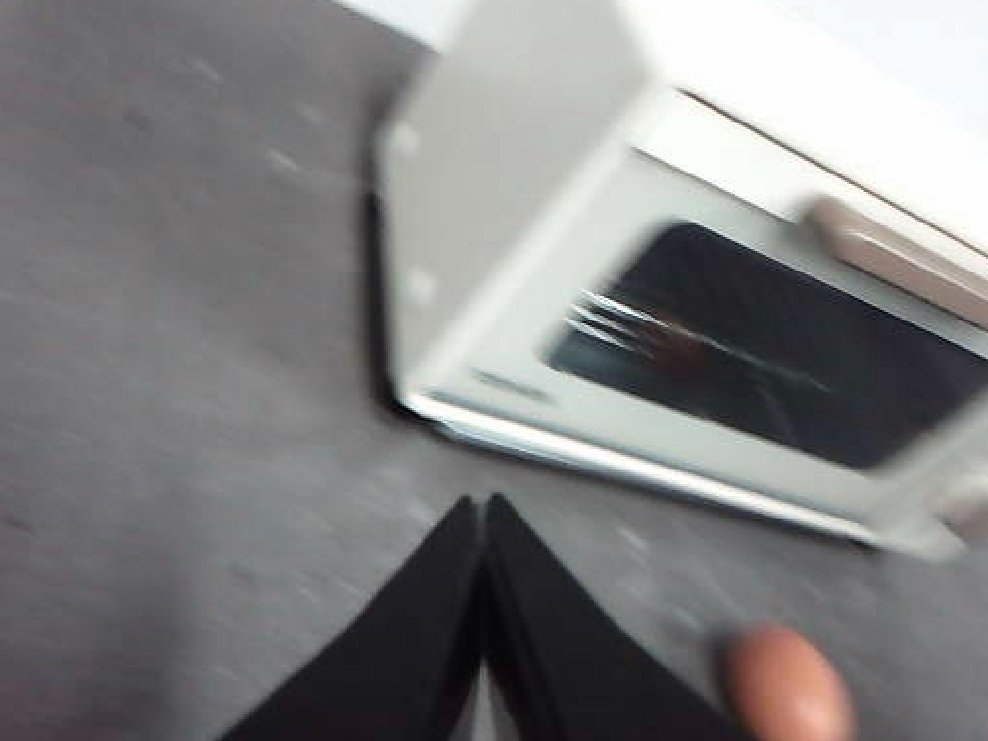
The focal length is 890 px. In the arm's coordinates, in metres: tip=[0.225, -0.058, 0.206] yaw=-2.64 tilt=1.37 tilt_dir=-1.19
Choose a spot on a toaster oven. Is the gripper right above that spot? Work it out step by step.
Toaster oven: pixel (696, 259)
Where the gripper would land: below the image
Offset right in the image ≈ 0.110 m
Offset up in the image ≈ 0.205 m
Image right, in the arm's axes = (cos(yaw), sin(yaw)) = (cos(-2.64), sin(-2.64)) = (-0.877, -0.481)
Image up, in the arm's axes = (-sin(yaw), cos(yaw)) = (0.481, -0.877)
Move = offset right × image right + offset up × image up = 0.110 × (-0.877, -0.481) + 0.205 × (0.481, -0.877) = (0.002, -0.233) m
Target = tip + move = (0.225, -0.058) + (0.002, -0.233) = (0.227, -0.291) m
Distance to move = √(0.002² + (-0.233)²) = 0.233 m
Lined up (within 0.02 m)? 0.233 ≥ 0.02, so no
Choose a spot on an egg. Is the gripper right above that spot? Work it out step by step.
Egg: pixel (789, 694)
Where the gripper would land: below the image
Offset right in the image ≈ 0.236 m
Offset up in the image ≈ 0.135 m
Image right, in the arm's axes = (cos(yaw), sin(yaw)) = (cos(-2.64), sin(-2.64)) = (-0.877, -0.481)
Image up, in the arm's axes = (-sin(yaw), cos(yaw)) = (0.481, -0.877)
Move = offset right × image right + offset up × image up = 0.236 × (-0.877, -0.481) + 0.135 × (0.481, -0.877) = (-0.142, -0.232) m
Target = tip + move = (0.225, -0.058) + (-0.142, -0.232) = (0.083, -0.290) m
Distance to move = √((-0.142)² + (-0.232)²) = 0.272 m
Lined up (within 0.02 m)? 0.272 ≥ 0.02, so no
